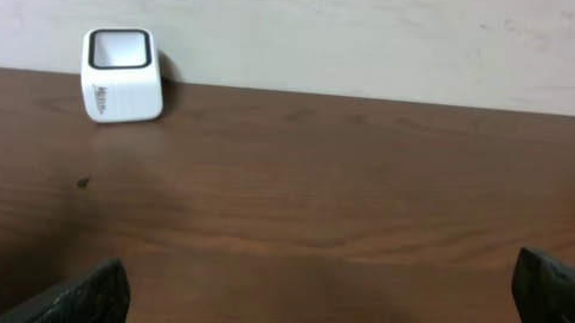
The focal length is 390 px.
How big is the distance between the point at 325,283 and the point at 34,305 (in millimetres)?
246

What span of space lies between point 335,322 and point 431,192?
0.196 m

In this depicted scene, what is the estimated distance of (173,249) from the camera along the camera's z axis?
319 mm

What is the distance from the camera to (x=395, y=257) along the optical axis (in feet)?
1.059

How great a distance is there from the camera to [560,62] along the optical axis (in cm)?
54.7

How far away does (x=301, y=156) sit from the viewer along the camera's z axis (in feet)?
1.466

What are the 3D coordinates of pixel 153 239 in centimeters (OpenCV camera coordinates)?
(-11.0, 6.4, 32.7)

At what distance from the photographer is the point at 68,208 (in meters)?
0.354

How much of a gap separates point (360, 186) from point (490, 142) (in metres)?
0.228

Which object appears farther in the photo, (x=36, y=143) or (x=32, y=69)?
(x=32, y=69)

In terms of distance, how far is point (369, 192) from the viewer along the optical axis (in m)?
0.396

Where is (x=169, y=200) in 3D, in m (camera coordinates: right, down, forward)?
(-0.110, 0.036, 0.370)

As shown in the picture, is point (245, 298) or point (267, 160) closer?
point (245, 298)

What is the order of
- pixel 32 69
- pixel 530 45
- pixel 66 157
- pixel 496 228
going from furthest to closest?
pixel 32 69 > pixel 530 45 > pixel 66 157 > pixel 496 228

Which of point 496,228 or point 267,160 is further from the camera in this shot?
point 267,160

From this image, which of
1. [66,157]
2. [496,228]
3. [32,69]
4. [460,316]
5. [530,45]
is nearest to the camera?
[460,316]

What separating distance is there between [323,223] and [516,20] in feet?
1.393

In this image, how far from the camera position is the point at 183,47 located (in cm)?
57.4

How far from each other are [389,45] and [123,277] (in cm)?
53.0

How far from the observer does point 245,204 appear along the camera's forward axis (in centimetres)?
37.0

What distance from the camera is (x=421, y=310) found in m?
0.279

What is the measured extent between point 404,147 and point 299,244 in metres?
0.222

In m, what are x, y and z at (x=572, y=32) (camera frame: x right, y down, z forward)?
(0.416, -0.188, 0.523)
